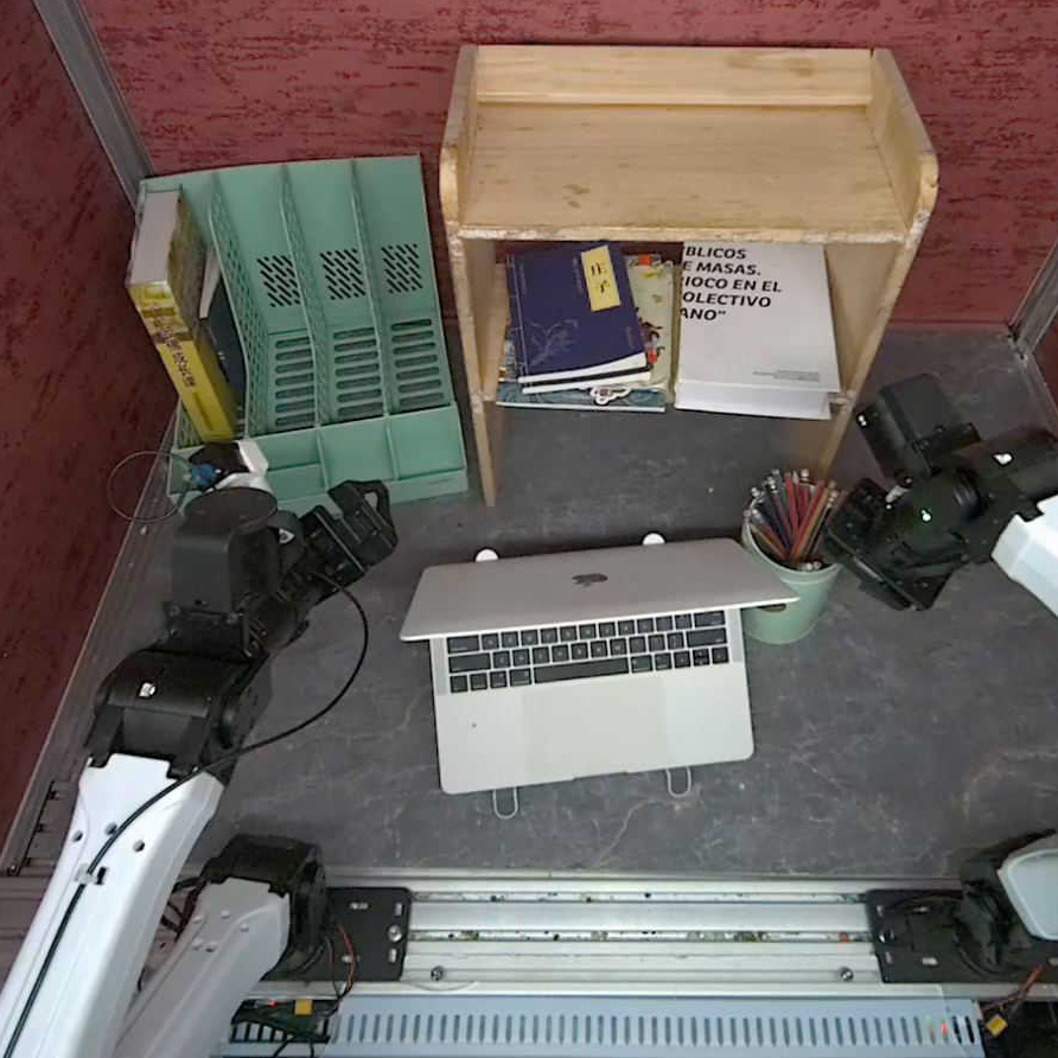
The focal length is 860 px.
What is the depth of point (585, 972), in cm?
74.7
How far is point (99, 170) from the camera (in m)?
1.005
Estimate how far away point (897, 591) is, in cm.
69.5
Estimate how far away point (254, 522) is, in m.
0.538
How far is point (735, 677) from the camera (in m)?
0.842
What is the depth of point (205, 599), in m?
0.527
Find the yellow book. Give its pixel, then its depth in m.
(165, 274), 0.909 m
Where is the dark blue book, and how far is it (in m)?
(573, 312), 0.905 m
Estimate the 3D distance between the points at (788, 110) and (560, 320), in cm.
30.2
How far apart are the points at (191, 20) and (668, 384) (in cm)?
64.7
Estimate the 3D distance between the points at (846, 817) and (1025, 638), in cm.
29.6
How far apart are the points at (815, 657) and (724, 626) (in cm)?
14.4
